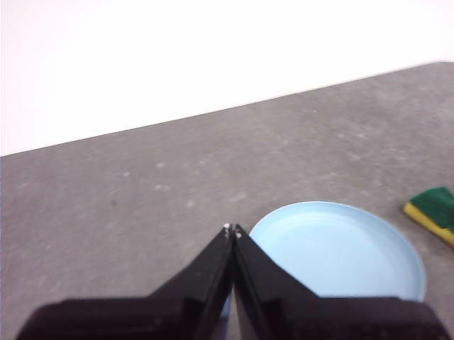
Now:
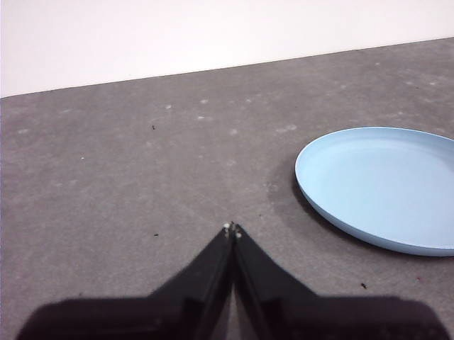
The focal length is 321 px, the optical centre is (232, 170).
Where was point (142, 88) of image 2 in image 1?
[98, 149]
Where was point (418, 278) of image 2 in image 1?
out of view
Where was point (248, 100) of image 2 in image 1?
[202, 163]
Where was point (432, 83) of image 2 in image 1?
[360, 136]
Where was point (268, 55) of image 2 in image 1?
[218, 104]
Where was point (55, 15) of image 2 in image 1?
[4, 86]
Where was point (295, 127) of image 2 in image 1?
[245, 195]
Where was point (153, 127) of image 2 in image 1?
[114, 203]
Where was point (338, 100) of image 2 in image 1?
[281, 159]
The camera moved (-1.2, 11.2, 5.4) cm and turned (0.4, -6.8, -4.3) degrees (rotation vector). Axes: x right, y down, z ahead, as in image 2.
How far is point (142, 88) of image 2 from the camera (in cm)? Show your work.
Same point in image 1: (98, 149)
Lens distortion: small
Corrected for the turn = (98, 149) rotated by (-0.4, 6.8, 4.3) degrees = (143, 144)
Parallax in y = 144 - 88 = 56 px
Pixels from centre = 144 - 170 = -26 px
Depth = (focal length · move down - pixels from centre · move ahead) / parallax = (321 · 11.2 - (-26) · 5.4) / 56 = (3595.2 - (-140.4)) / 56 = 3735.6 / 56 = 66.7 cm
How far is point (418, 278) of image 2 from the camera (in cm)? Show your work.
Same point in image 1: out of view, so can't triangulate
Depth ≈ 24.5 cm
